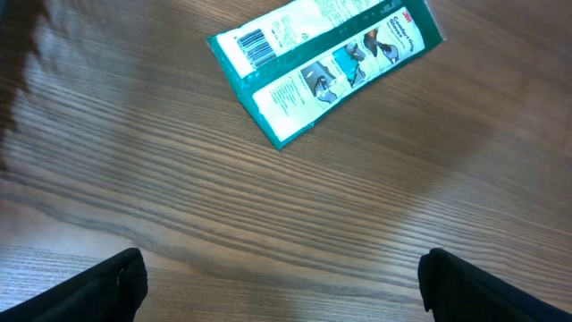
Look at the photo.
The green packet at (305, 55), left or right of the fingertips, and how much (centimetres)? -> Roughly 2.1 centimeters to the right.
Quick check: fingertips to the green packet at (305, 55), along the approach axis, how far (centimetres)? -> Close to 27.5 centimeters.
